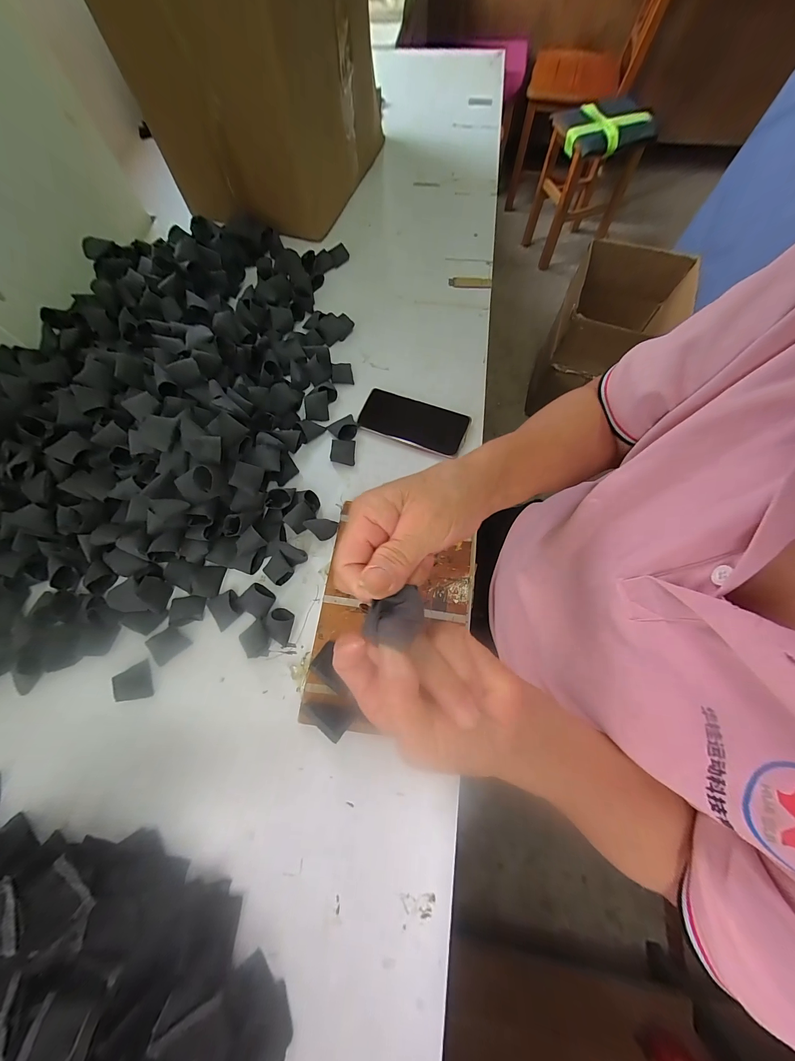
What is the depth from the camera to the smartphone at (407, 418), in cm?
50.8
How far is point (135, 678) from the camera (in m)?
0.384
